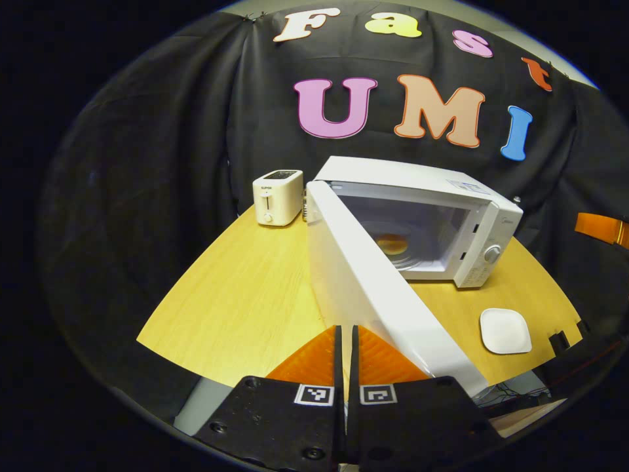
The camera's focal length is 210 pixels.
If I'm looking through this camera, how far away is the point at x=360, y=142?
About 70.9 centimeters from the camera.
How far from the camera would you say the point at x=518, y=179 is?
About 51.0 centimeters from the camera.
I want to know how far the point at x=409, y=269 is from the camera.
About 41.6 centimeters.
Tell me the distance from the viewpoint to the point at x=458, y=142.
Depth: 56.4 centimeters.
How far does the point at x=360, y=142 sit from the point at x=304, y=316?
The distance is about 69.4 centimeters.
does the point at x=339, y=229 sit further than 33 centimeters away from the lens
Nope
